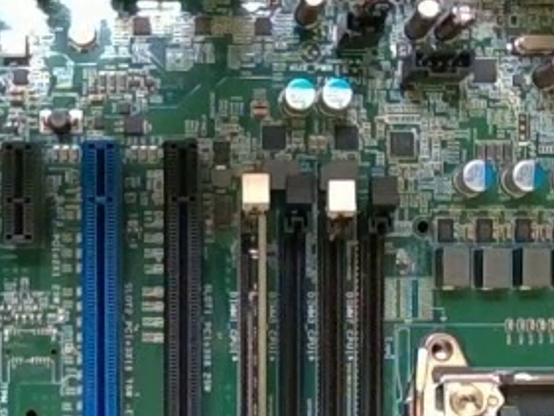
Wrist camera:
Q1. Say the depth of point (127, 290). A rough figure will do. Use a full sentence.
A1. Point (127, 290) appears at a camera distance of 20 cm.

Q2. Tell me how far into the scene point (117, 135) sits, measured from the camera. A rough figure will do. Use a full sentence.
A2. Looking through the camera, point (117, 135) is about 21 cm away.

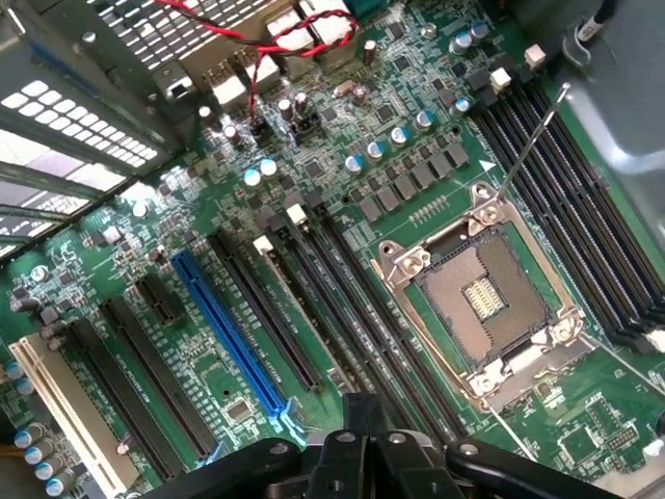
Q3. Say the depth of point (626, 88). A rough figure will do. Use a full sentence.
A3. Point (626, 88) appears at a camera distance of 18 cm.

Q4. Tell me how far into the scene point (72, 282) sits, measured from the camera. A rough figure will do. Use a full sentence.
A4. Looking through the camera, point (72, 282) is about 20 cm away.

